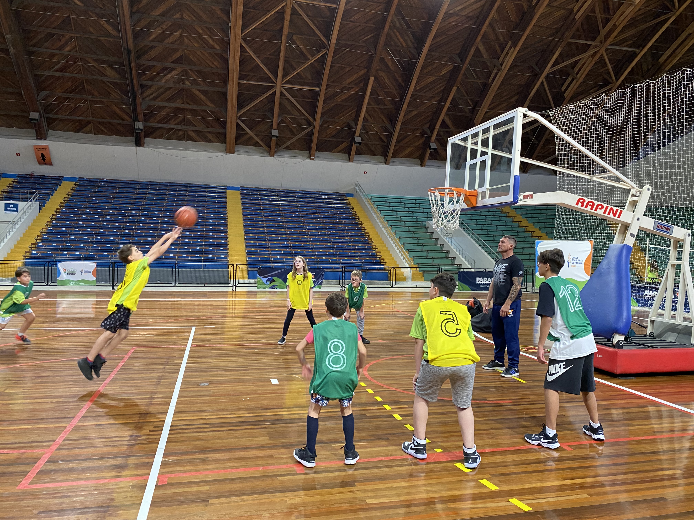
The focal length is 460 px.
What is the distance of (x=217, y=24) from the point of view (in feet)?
63.2

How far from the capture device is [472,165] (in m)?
9.78

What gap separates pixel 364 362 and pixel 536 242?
1754 cm

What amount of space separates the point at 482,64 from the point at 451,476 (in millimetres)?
23115

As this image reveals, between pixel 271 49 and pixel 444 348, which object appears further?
pixel 271 49

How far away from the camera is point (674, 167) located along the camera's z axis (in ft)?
53.2

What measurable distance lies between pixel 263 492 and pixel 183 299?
12.7 meters

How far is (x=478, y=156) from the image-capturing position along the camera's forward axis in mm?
9570

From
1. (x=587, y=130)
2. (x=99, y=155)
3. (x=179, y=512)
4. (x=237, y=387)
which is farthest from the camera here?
(x=99, y=155)

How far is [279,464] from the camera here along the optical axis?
3645 mm

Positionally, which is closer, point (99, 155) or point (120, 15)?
point (120, 15)

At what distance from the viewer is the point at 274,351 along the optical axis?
7.78m

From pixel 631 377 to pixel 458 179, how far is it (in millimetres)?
5367

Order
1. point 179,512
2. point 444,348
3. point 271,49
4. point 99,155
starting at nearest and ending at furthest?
point 179,512
point 444,348
point 271,49
point 99,155

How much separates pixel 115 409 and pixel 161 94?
70.2 ft

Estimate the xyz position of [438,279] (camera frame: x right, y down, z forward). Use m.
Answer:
(0.76, 0.16, 3.79)

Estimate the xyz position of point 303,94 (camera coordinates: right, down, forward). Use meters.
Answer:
(-2.24, -8.53, 23.39)

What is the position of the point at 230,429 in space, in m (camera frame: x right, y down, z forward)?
(-1.11, 1.62, 4.34)

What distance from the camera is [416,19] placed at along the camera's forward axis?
19625 mm

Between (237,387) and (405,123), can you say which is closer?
(237,387)

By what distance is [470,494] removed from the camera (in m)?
3.26

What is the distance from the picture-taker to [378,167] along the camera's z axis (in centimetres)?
2769

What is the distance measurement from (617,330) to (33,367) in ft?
27.5
